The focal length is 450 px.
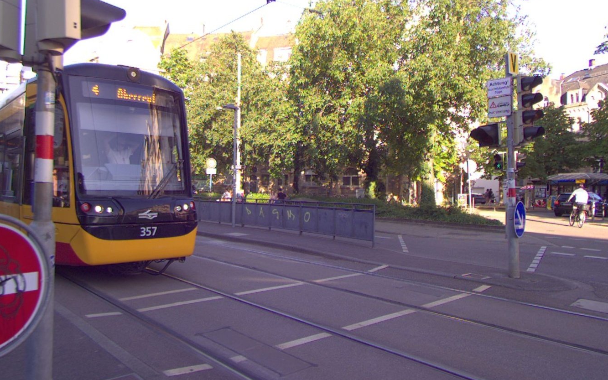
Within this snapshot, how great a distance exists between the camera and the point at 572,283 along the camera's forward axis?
751 centimetres

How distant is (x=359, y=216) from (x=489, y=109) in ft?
13.6

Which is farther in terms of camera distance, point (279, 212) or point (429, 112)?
point (429, 112)

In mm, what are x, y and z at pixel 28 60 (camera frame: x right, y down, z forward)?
(-1492, -672, 2298)

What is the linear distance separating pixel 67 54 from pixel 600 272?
930cm

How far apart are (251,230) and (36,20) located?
1033cm

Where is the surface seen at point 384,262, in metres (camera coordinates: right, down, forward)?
(1.49, 1.31, 8.64)

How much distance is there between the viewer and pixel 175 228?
6.96 metres

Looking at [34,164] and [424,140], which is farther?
[424,140]

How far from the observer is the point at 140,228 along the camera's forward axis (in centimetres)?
652

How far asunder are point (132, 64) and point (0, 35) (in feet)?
15.4

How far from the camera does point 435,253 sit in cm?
1002

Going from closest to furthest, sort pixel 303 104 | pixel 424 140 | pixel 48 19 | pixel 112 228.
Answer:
1. pixel 48 19
2. pixel 112 228
3. pixel 424 140
4. pixel 303 104

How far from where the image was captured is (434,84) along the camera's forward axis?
50.8 ft

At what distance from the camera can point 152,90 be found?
7.39m

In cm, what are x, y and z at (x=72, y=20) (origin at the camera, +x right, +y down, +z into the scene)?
(-133, -94, 247)

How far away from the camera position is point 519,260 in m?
9.62

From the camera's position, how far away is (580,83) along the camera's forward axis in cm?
6352

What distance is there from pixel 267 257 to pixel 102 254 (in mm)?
3523

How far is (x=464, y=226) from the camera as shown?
705 inches

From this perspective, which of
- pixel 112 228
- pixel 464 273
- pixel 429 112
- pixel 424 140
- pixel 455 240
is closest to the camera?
pixel 112 228

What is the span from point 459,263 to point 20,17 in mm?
7950

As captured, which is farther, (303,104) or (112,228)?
(303,104)
